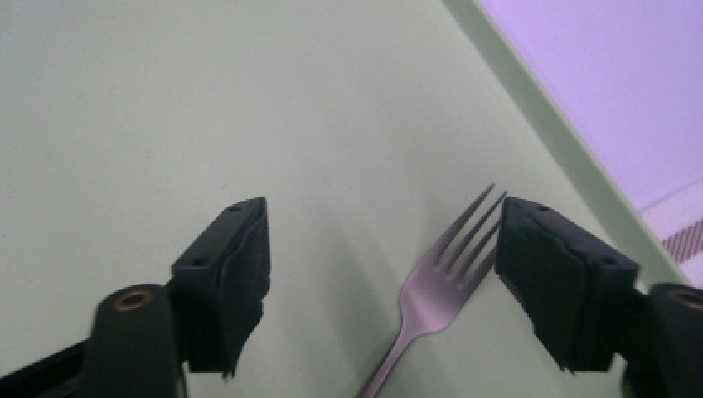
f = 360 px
### Range to pixel column 178, row 188, in cm? Just the number.
16.0

### Checking: how far is pixel column 178, row 188 from pixel column 239, row 156, in cm? Just the number.
3.0

### How far from the camera would you say pixel column 223, row 33 is, in cm? Just the number.
18.8

### Roughly how far is pixel column 307, row 282 from pixel column 223, row 33 in the actual scene, in cm? Just the number.
13.7

